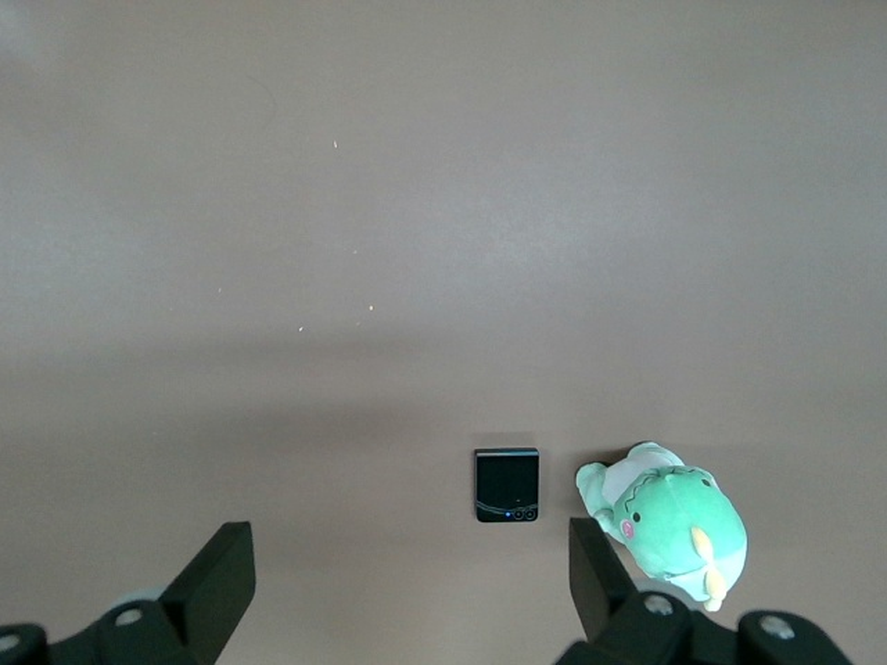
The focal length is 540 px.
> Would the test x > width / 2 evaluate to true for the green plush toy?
yes
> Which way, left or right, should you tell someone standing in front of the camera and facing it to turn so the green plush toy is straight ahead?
left
